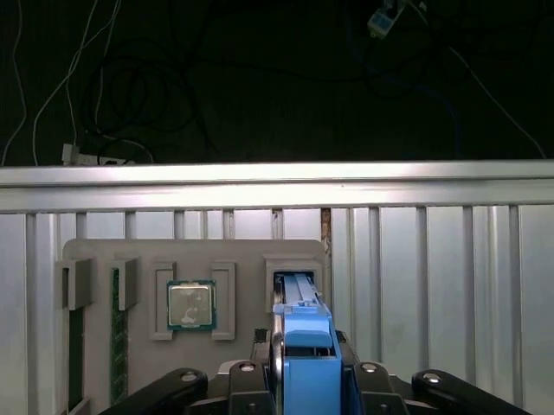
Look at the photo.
Prompt: Camera-to-point (322, 315) range?
A: 14.3cm
B: 22.0cm
C: 33.8cm
D: 9.3cm
Response: A

Prompt: What distance separates the processor chip at (191, 305) from point (161, 120)?
A: 97.7cm
B: 179.8cm
Response: A

Prompt: What's the z-distance of the green memory stick at (118, 337) from the camera?
A: 54.6cm
B: 11.7cm
C: 25.3cm
D: 5.4cm
Response: C

Prompt: Looking at this photo, is the disk at (306, 334) farther from the camera than the processor chip at (191, 305)?
A: No
B: Yes
Response: A

Prompt: closest to cam between the grey fixture at (138, 258) and point (298, 101)?
A: the grey fixture at (138, 258)
B: point (298, 101)
Response: A

